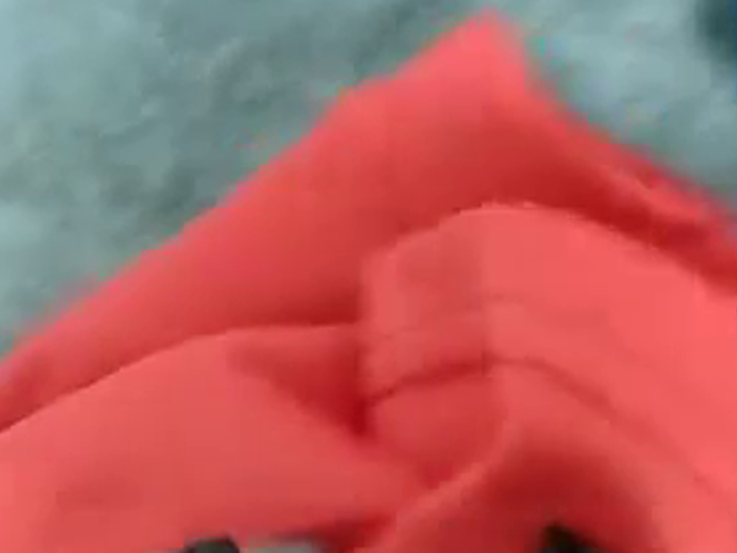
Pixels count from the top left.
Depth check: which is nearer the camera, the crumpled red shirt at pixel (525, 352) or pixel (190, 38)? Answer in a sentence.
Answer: The crumpled red shirt at pixel (525, 352) is closer to the camera.
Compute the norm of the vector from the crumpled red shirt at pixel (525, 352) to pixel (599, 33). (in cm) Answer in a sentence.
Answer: The distance is about 7.2 centimetres.
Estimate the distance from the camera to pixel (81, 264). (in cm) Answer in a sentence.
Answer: I'd estimate 19.0 centimetres.
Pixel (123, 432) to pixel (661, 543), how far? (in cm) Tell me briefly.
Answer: About 7.0 centimetres.
